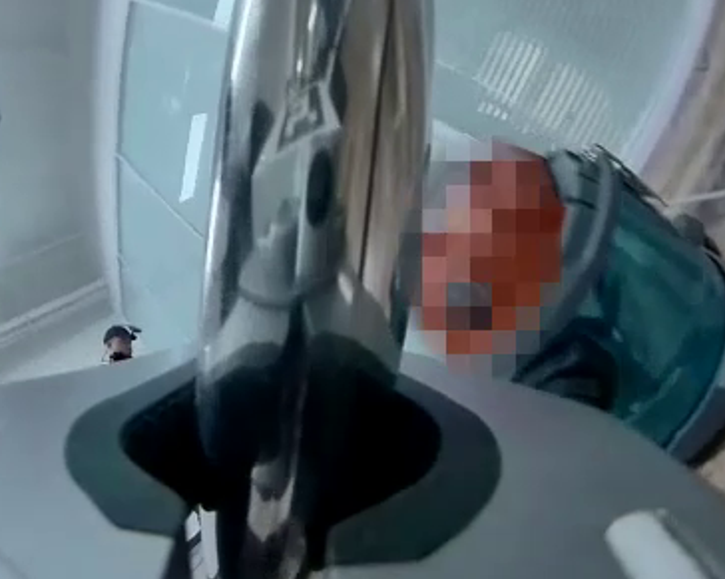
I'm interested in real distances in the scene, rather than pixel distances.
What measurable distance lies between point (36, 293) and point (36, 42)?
2.800 metres

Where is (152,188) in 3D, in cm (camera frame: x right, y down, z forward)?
(-126.5, -56.0, 146.6)

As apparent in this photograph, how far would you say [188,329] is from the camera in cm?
207.5

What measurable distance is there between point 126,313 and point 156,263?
1455 mm

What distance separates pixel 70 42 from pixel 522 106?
10.016 ft

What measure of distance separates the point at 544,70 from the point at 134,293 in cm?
315.8

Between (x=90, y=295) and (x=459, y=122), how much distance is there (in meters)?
3.957

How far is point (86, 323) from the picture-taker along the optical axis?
110.40 inches

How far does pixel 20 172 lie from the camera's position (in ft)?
5.041

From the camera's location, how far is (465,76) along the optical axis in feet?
2.359

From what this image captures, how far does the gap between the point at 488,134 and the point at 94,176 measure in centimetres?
284.0

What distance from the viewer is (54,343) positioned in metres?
2.474

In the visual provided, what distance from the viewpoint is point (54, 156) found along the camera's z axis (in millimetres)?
1756

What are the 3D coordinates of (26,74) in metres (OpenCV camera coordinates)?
(-2.703, -1.564, 1.054)

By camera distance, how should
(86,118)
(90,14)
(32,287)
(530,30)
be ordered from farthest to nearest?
(32,287) → (86,118) → (90,14) → (530,30)

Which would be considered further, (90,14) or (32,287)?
(32,287)

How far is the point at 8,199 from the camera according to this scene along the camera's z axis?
1569 millimetres

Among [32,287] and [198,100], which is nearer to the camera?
[198,100]

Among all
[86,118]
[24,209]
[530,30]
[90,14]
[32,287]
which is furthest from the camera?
[32,287]

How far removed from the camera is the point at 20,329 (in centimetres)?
198.6

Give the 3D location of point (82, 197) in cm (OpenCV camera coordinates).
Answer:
(-269.2, -72.3, 205.1)

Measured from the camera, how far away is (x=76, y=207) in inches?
85.63
